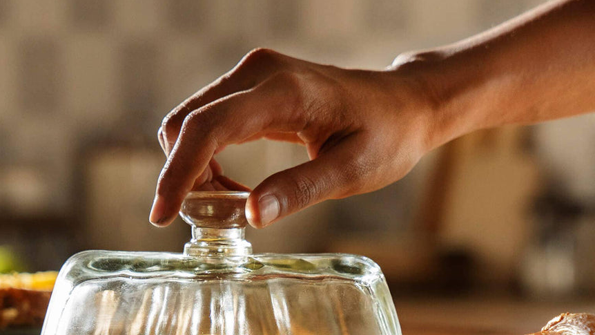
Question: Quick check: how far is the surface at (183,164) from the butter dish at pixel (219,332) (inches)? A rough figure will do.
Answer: Somewhere around 3 inches.

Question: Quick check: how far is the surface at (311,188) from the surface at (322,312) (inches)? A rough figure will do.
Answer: Somewhere around 2 inches.

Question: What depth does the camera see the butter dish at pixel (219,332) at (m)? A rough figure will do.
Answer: That's 0.71 metres.

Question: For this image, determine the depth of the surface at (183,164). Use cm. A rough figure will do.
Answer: 70 centimetres from the camera.

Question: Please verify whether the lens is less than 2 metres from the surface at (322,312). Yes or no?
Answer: yes

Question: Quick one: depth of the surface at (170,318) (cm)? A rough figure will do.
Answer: Somewhere near 72 centimetres.

